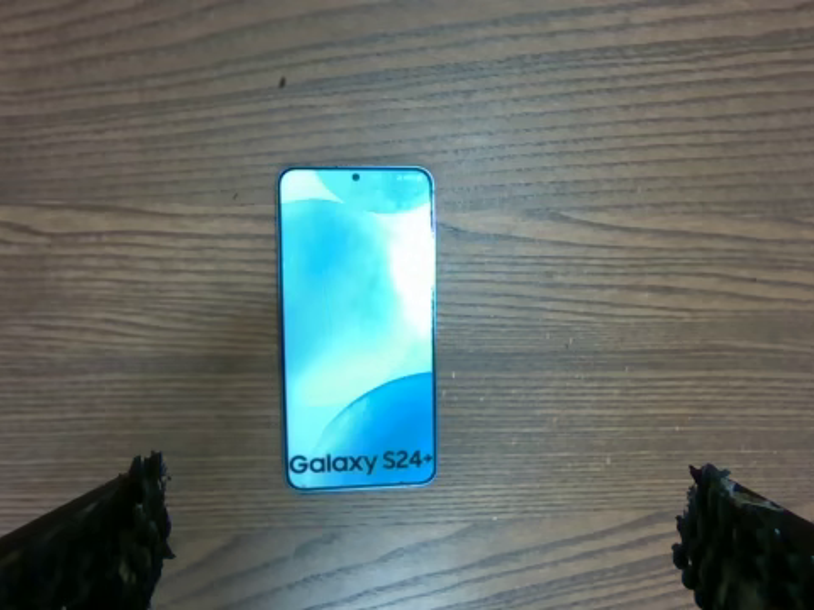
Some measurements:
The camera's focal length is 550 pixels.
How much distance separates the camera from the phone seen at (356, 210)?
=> About 26.6 cm.
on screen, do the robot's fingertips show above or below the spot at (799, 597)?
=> Above.
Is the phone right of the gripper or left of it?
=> Left.
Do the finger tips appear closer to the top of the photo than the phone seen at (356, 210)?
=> No.
